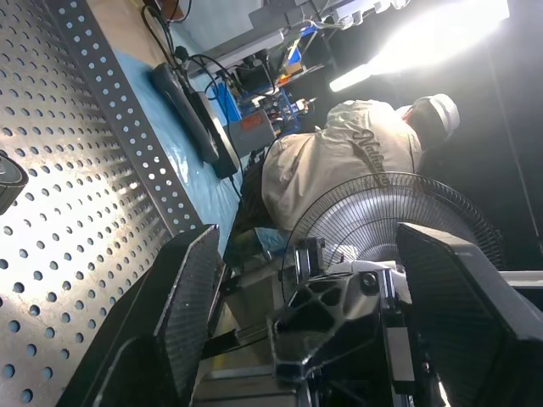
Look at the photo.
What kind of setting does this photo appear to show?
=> It appears to be an indoor workshop or factory work area.
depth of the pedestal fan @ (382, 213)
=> 32 inches
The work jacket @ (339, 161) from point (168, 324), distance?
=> 39 inches
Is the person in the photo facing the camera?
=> No, the person's back is toward the camera.
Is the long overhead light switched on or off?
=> The light is switched on.
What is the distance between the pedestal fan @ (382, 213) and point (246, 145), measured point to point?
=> 19 inches
